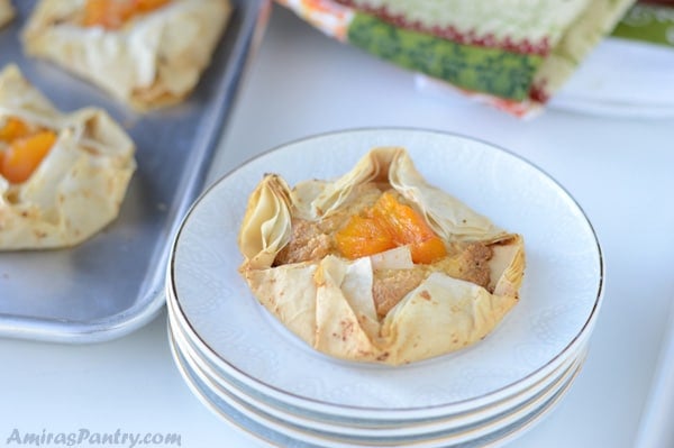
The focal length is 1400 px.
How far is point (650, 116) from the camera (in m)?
0.71
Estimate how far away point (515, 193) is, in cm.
58.9
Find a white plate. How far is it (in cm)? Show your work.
Location: (424, 382)
Opposite edges: (171, 291), (602, 274)
Span in the image = sqrt((602 - 171)**2 + (291 - 274)**2) = 431 px
Actual span ~ 16.5 cm
Depth = focal length * actual span / span in the image = 1400 * 16.5 / 431 = 53.6 cm
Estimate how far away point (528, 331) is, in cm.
51.7
